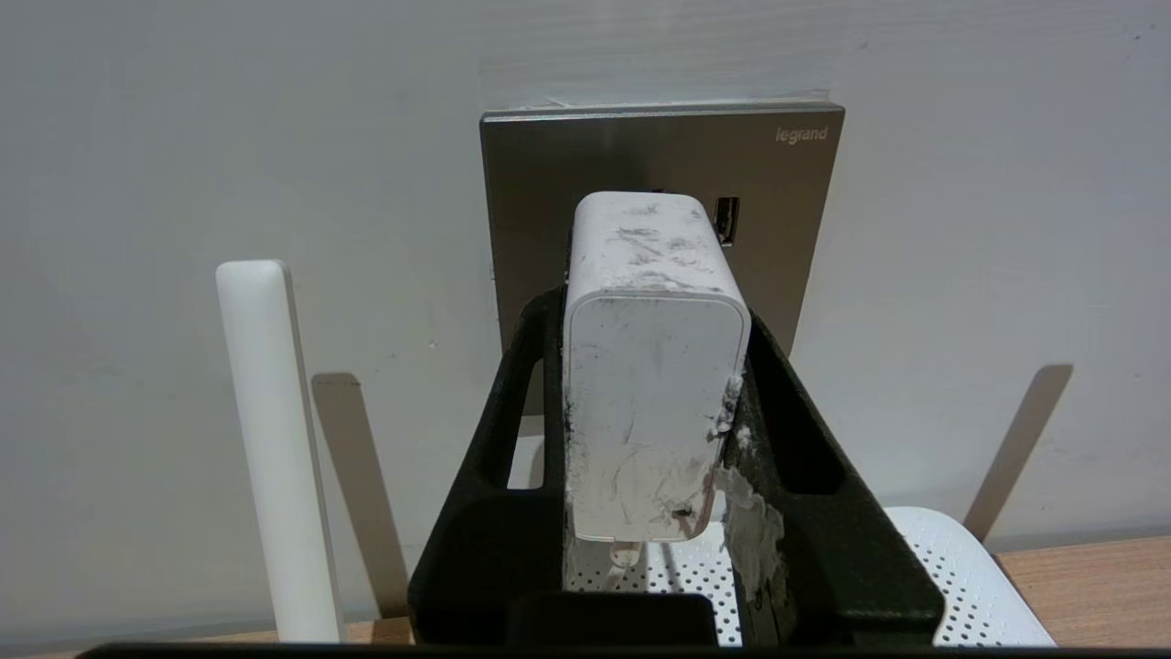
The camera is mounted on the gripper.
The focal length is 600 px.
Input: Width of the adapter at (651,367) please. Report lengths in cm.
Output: I'd say 3.1 cm.
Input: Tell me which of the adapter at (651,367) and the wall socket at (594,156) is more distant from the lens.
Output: The wall socket is deeper.
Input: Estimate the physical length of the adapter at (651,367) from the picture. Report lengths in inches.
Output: Maybe 2.9 in.
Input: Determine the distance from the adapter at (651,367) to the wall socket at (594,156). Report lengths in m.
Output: They're about 0.067 m apart.
